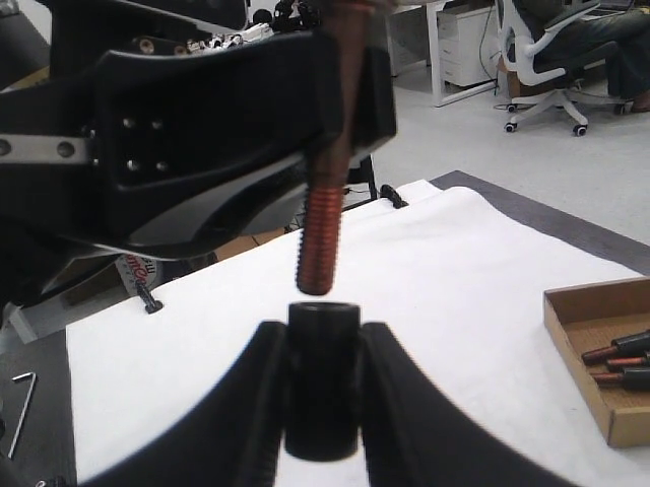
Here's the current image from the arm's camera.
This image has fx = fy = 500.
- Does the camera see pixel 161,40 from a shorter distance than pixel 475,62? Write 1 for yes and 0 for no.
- 1
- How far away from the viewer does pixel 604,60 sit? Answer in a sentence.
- Measured from the camera, pixel 604,60 is 2.918 meters away.
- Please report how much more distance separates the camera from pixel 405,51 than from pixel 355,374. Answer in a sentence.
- Along the viewing axis, pixel 405,51 lies beyond pixel 355,374 by 4.811 meters.
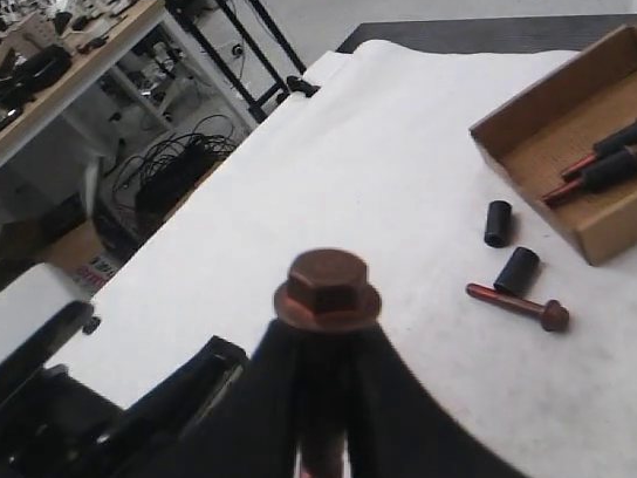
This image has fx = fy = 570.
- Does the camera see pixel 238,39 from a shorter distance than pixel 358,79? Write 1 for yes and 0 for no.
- 0
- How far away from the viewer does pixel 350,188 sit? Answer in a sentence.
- Measured from the camera, pixel 350,188 is 0.583 meters away.
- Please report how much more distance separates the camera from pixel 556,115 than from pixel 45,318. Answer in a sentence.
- Along the viewing axis, pixel 556,115 lies beyond pixel 45,318 by 0.274 meters.
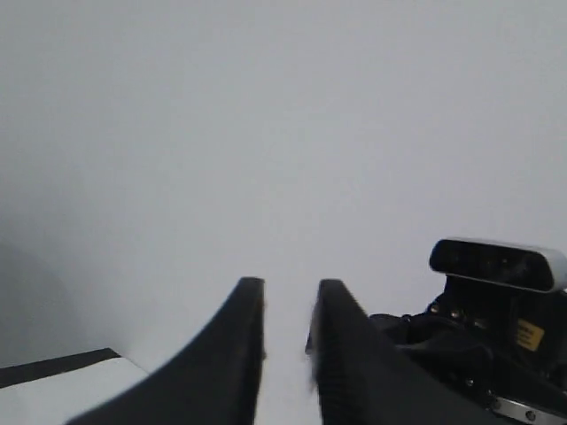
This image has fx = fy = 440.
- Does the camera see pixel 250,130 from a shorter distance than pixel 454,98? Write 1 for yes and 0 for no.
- 0
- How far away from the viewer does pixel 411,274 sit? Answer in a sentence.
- Measured from the camera, pixel 411,274 is 0.607 meters away.
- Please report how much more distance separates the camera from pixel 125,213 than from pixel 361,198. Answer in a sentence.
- Along the viewing axis, pixel 125,213 lies beyond pixel 361,198 by 0.161 meters.
